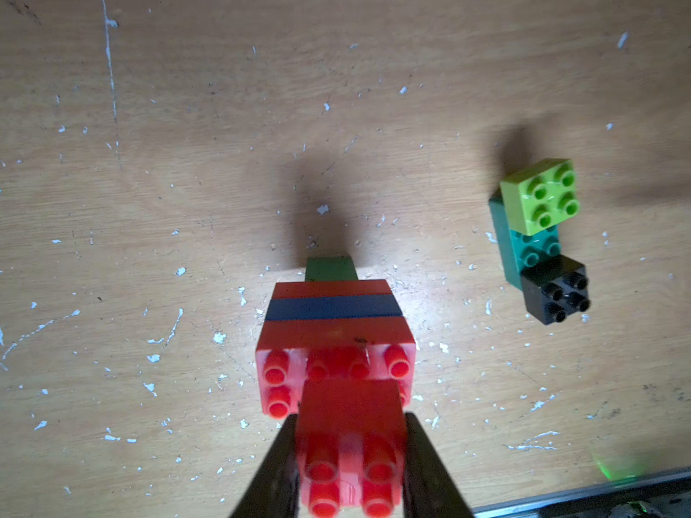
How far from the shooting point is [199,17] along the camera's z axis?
154 mm

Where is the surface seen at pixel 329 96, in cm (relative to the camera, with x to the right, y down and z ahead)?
(-0.9, -8.9, 17.2)

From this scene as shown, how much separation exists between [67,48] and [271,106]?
10.5 centimetres

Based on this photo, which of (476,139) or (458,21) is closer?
(458,21)

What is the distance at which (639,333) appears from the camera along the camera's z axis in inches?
10.18

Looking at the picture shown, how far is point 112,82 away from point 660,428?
0.547 m

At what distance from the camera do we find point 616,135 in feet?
0.652

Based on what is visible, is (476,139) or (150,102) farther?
(476,139)

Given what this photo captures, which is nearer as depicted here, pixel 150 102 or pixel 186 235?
pixel 150 102

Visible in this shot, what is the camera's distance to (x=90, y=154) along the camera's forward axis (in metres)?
0.168

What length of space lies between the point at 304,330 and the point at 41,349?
21.5cm

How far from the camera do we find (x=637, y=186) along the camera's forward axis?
0.213 metres

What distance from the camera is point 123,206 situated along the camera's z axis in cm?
17.9

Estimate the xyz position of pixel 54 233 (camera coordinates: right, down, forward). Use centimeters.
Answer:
(-18.0, -1.4, 17.9)

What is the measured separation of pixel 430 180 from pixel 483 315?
11.3 cm

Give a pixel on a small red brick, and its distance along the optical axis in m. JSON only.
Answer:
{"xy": [347, 404], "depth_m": 0.086}

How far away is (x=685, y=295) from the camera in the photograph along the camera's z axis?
0.822ft

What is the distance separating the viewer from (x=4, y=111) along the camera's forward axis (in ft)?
0.516
